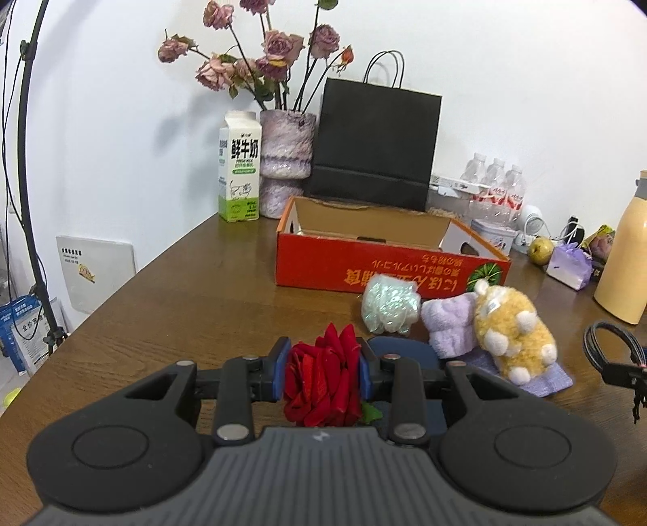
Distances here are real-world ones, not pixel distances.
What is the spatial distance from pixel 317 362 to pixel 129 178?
0.898 m

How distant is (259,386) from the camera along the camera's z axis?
9.7 cm

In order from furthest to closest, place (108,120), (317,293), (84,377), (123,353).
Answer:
(108,120)
(317,293)
(123,353)
(84,377)

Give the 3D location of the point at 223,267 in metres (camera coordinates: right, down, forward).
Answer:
(-0.139, -0.003, 0.411)

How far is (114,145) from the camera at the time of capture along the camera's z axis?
698 millimetres

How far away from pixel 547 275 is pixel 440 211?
0.304 meters

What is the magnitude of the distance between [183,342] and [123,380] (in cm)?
7.2

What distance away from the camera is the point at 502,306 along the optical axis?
7.84 inches

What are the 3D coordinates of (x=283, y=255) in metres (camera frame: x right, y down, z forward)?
(-0.046, -0.018, 0.359)

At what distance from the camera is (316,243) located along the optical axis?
13.86 inches

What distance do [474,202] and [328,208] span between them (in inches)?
15.34

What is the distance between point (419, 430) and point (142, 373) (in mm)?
238

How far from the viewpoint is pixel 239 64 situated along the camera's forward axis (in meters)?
0.526

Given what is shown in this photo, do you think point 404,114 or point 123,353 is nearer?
point 123,353

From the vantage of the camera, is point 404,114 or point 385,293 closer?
point 385,293

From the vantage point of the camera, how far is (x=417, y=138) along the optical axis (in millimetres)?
566

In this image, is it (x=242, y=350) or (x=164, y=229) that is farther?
(x=164, y=229)

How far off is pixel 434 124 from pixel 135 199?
0.832m

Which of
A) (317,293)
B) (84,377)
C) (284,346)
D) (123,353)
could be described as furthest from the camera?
(317,293)

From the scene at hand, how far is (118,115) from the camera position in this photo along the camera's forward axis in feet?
2.161

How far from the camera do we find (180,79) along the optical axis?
0.625 m

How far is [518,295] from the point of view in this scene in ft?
0.655

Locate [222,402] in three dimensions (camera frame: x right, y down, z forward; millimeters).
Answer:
(-26, 35, 71)
